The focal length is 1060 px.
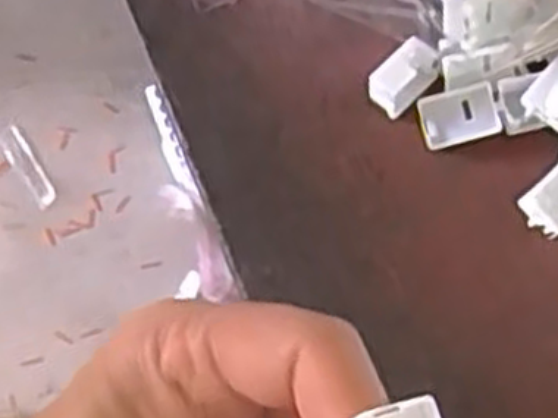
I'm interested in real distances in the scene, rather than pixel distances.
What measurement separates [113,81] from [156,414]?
98.8 cm

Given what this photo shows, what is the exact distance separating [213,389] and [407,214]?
0.150 meters

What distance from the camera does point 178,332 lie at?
0.780ft

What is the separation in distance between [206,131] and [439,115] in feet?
0.279

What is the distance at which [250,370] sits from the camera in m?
0.230

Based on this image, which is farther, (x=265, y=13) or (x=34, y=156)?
(x=34, y=156)

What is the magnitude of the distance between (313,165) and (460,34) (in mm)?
71

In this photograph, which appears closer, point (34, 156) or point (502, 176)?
point (502, 176)

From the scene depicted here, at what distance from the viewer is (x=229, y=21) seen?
40.3 cm

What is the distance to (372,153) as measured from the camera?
0.381 m

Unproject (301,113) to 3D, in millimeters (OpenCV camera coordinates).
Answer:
(8, -35, 388)

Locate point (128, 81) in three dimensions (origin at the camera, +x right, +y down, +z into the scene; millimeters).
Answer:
(-167, -143, 1188)

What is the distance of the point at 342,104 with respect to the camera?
38.7 cm

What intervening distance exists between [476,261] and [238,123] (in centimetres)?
9.9

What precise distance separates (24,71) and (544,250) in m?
0.945

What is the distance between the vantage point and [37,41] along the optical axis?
1.221m

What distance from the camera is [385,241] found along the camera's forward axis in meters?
0.363

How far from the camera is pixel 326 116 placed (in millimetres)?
386

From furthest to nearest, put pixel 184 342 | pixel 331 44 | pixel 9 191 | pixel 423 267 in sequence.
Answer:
pixel 9 191, pixel 331 44, pixel 423 267, pixel 184 342

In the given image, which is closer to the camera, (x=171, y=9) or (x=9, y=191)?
(x=171, y=9)

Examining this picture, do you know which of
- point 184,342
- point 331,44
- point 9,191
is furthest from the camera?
point 9,191

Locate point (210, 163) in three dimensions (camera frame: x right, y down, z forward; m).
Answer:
(-0.024, -0.016, 0.380)

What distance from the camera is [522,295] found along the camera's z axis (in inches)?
14.12
